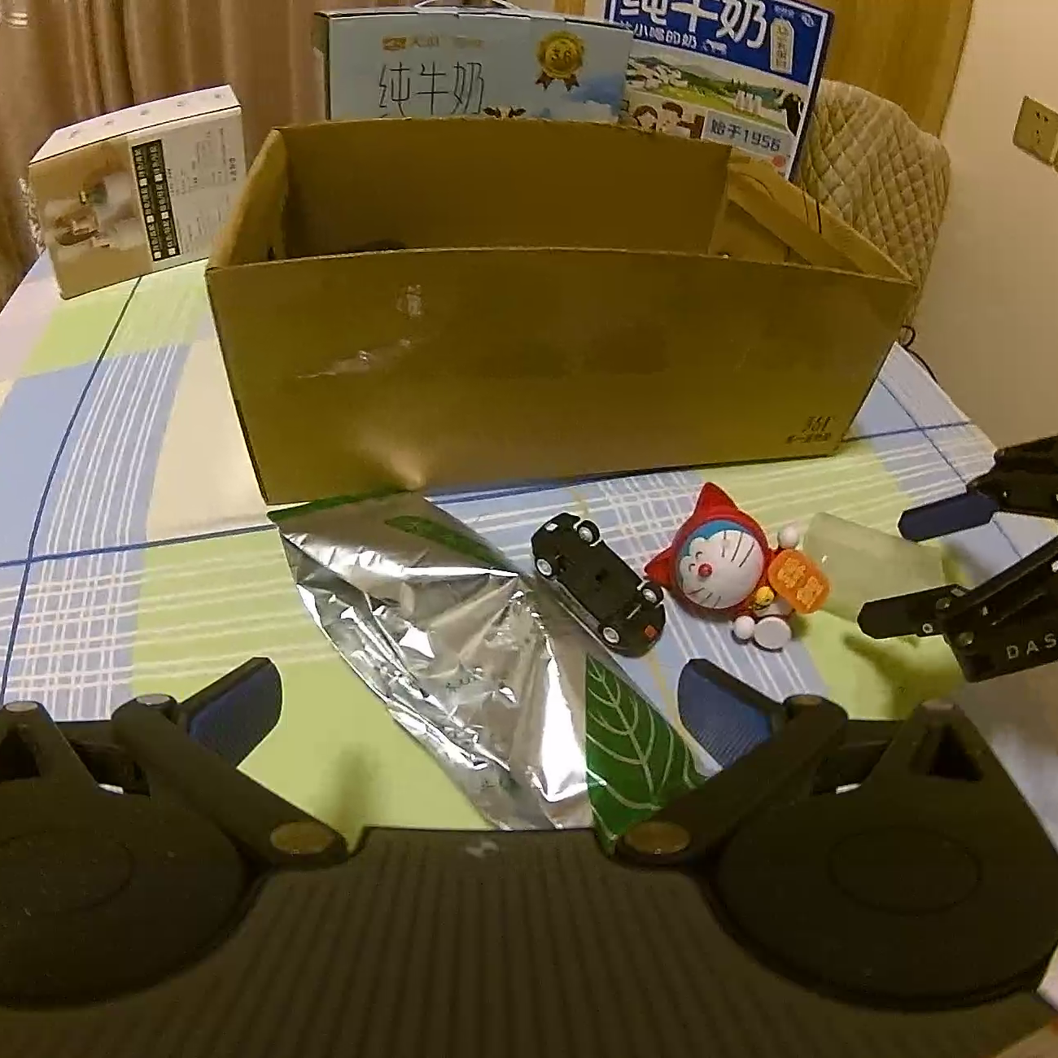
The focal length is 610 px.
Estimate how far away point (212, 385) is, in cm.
34.1
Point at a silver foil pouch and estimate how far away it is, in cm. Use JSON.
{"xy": [476, 659], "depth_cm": 20.3}
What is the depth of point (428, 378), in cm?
24.0
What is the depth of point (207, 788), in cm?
6.7
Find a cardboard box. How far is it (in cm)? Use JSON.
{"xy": [553, 325], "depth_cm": 22.9}
